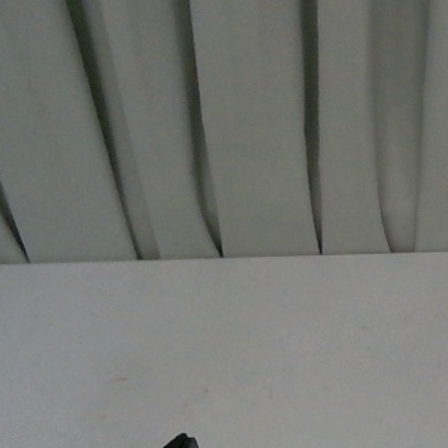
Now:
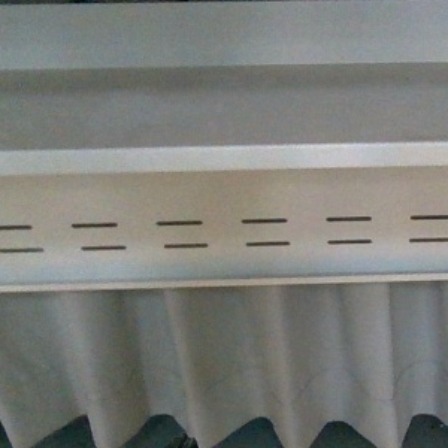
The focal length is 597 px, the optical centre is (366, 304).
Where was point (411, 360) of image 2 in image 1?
hidden
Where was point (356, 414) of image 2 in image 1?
hidden
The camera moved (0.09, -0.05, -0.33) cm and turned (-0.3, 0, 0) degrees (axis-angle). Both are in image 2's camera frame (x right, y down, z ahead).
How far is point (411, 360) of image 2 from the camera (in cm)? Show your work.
In image 1: hidden, so can't triangulate
Estimated depth ≈ 77.1 cm
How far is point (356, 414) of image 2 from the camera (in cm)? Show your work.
In image 1: hidden, so can't triangulate
Estimated depth ≈ 78.8 cm
